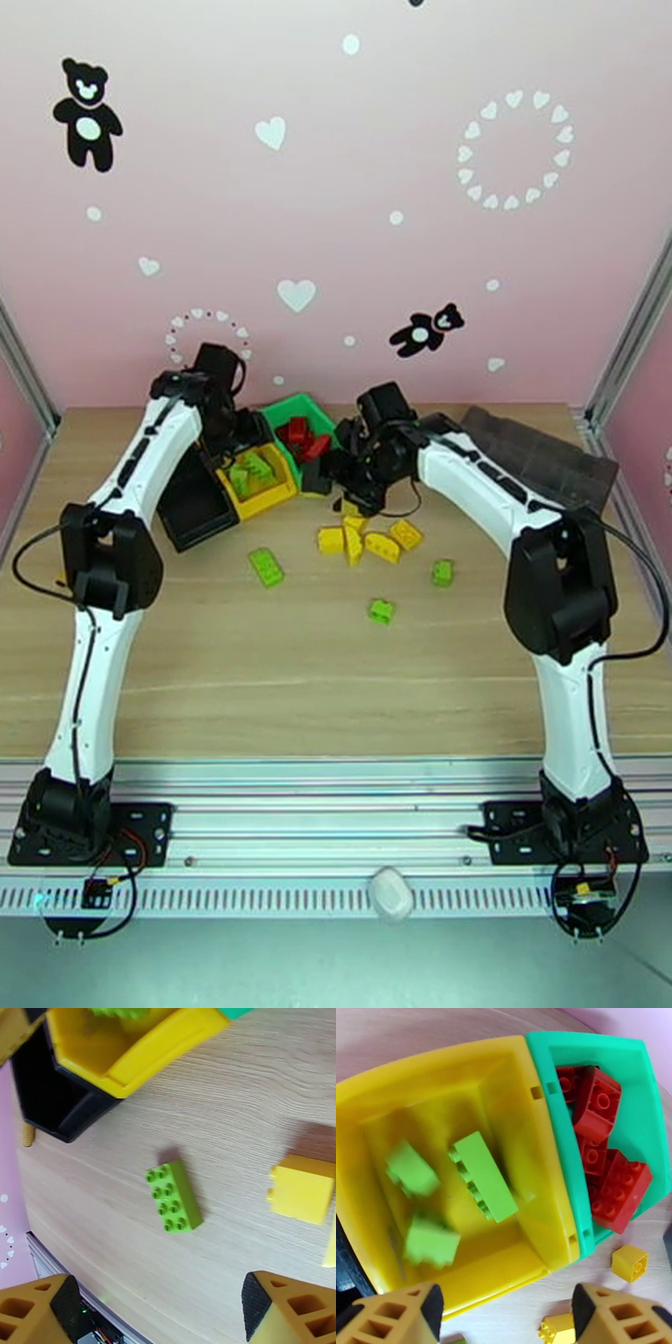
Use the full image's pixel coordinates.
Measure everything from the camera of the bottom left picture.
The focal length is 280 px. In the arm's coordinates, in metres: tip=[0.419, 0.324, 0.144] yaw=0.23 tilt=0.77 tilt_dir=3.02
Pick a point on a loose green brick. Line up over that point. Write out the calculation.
Loose green brick: pixel (173, 1197)
Going straight down, the gripper lands at: (269, 1199)
Offset right in the picture ≈ -0.090 m
Offset up in the picture ≈ -0.025 m
Picture right, in the arm's axes = (cos(yaw), sin(yaw)) = (cos(0.23), sin(0.23)) = (0.974, 0.228)
Picture up, in the arm's axes = (-sin(yaw), cos(yaw)) = (-0.228, 0.974)
Move = offset right × picture right + offset up × picture up = -0.090 × (0.974, 0.228) + (-0.025) × (-0.228, 0.974) = (-0.082, -0.045) m
New position = tip + move = (0.419, 0.324) + (-0.082, -0.045) = (0.337, 0.279) m
Length of the move = √((-0.082)² + (-0.045)²) = 0.094 m
Lined up already (within 0.02 m)? 0.094 ≥ 0.02, so no
